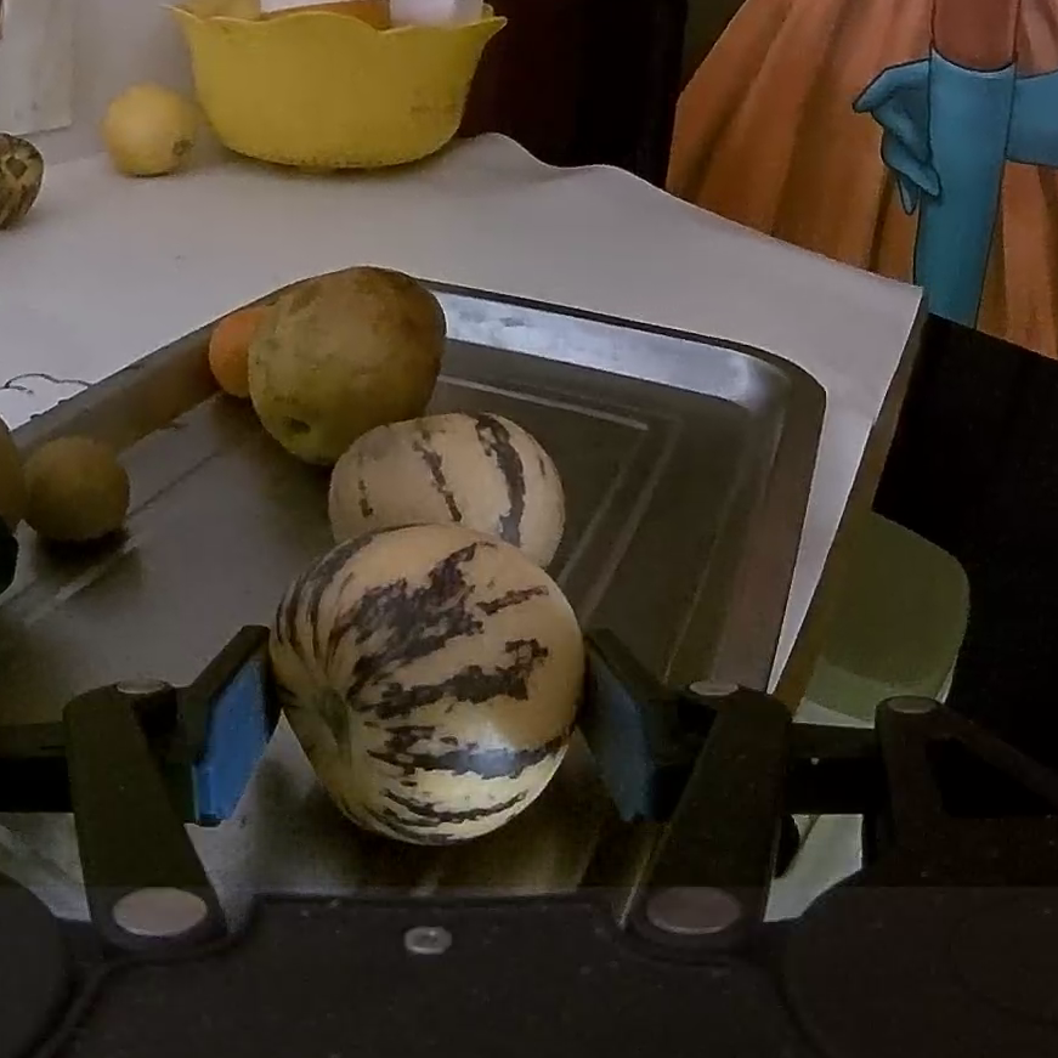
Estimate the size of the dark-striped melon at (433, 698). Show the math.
Real size: about 4.6 cm
Edges: (412, 524), (451, 844)
Apparent size = sqrt((451 - 412)^2 + (844 - 524)^2) = 322 px
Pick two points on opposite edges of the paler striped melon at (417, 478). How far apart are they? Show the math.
Real size: about 4.9 cm
Edges: (333, 468), (563, 496)
Apparent size = sqrt((563 - 333)^2 + (496 - 468)^2) = 232 px
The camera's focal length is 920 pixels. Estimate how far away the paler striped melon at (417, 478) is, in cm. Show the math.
Distance = focal length * real size / apparent size = 920 * 4.9 / 232 = 19.4 cm
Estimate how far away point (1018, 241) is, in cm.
61.7
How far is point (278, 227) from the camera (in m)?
0.445
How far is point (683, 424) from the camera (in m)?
0.286
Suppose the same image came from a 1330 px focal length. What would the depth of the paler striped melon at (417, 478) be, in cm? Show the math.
Distance = focal length * real size / apparent size = 1330 * 4.9 / 232 = 28.1 cm
